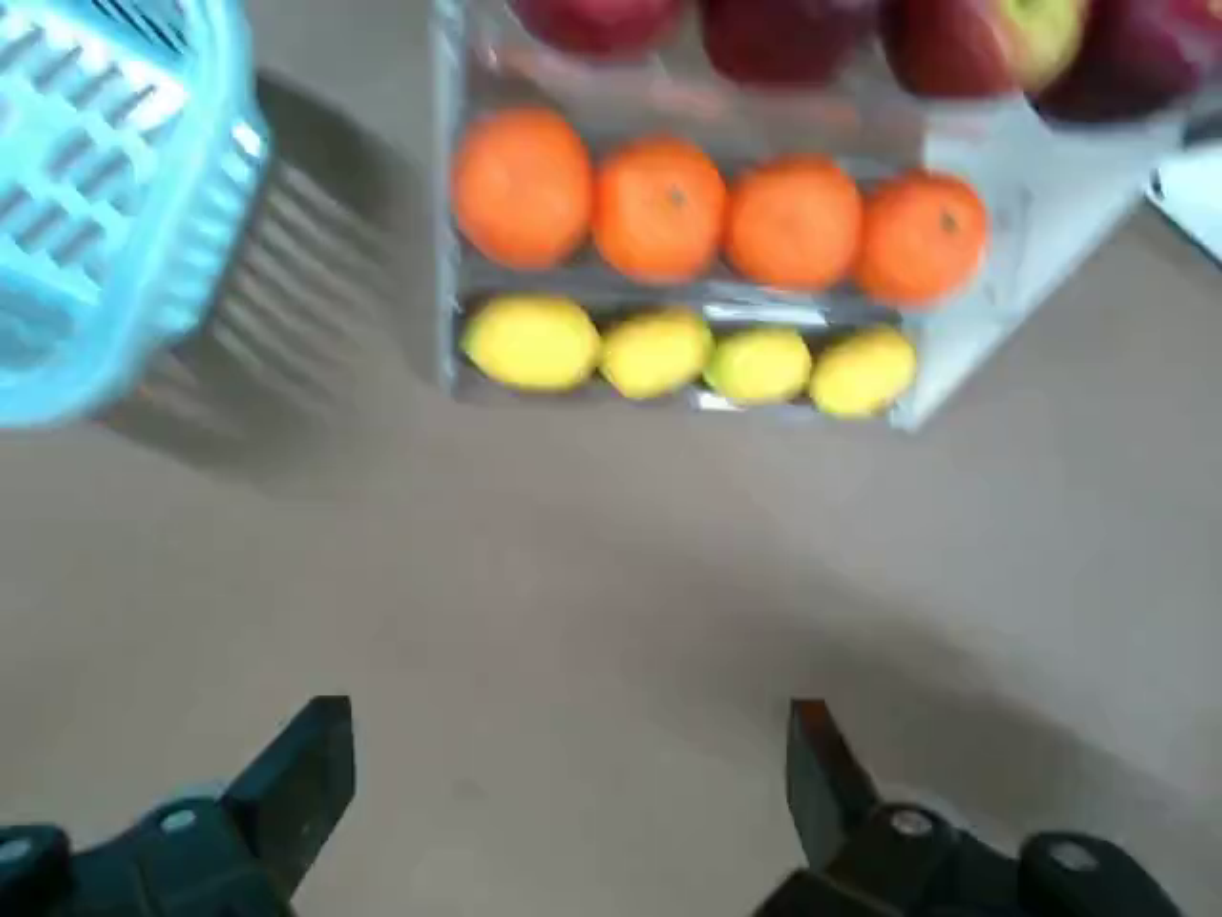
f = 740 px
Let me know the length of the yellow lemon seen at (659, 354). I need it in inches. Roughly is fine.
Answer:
3 inches
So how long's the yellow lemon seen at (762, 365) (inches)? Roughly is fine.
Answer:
3 inches
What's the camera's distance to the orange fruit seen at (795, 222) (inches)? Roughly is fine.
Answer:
15 inches
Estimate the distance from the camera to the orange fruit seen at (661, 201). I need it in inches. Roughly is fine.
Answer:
15 inches
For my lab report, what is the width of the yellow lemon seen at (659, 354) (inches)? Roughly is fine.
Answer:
2 inches
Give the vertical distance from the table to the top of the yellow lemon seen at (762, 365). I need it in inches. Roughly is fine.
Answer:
2 inches
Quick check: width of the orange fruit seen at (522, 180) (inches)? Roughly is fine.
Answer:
3 inches
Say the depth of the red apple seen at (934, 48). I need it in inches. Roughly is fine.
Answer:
11 inches
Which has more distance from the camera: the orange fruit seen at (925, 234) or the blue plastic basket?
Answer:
the blue plastic basket
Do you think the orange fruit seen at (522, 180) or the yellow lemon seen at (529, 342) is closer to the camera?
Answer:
the orange fruit
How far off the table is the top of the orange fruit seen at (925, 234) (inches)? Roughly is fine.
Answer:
6 inches
